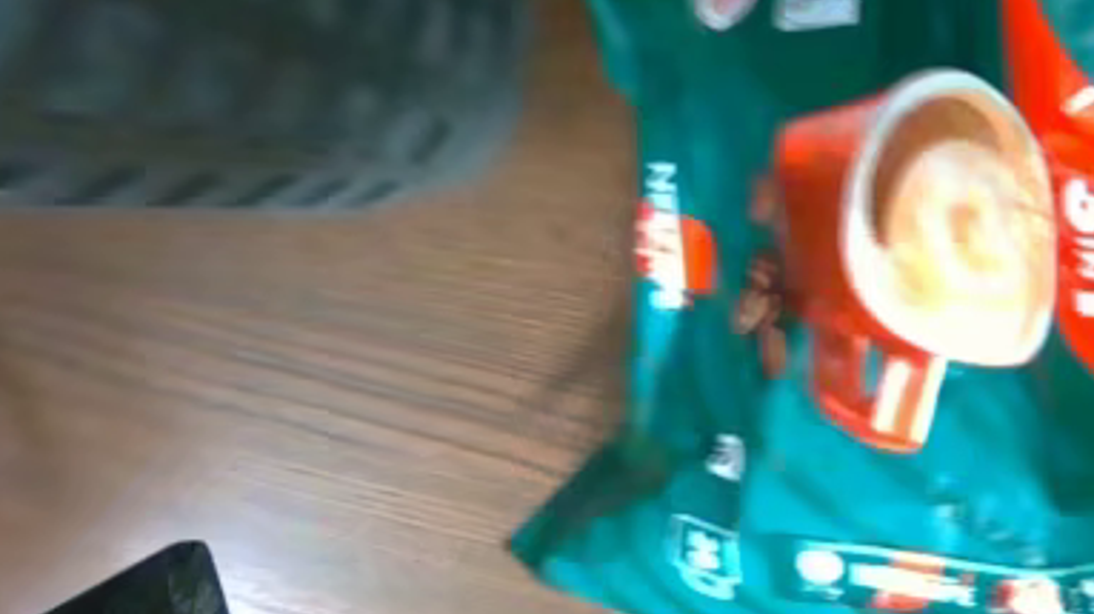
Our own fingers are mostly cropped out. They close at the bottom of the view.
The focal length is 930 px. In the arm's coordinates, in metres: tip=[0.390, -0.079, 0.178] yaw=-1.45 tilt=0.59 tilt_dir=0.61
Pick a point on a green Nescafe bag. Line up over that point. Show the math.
Green Nescafe bag: at (1089, 81)
Spot straight below the gripper: (830, 463)
Offset right in the image ≈ 0.053 m
Offset up in the image ≈ 0.080 m
Image right, in the arm's axes = (cos(yaw), sin(yaw)) = (cos(-1.45), sin(-1.45)) = (0.121, -0.993)
Image up, in the arm's axes = (-sin(yaw), cos(yaw)) = (0.993, 0.121)
Move = offset right × image right + offset up × image up = 0.053 × (0.121, -0.993) + 0.080 × (0.993, 0.121) = (0.086, -0.043) m
New position = tip + move = (0.390, -0.079) + (0.086, -0.043) = (0.476, -0.122) m
Distance to move = √(0.086² + (-0.043)²) = 0.096 m
Lined up already (within 0.02 m)? 0.096 ≥ 0.02, so no
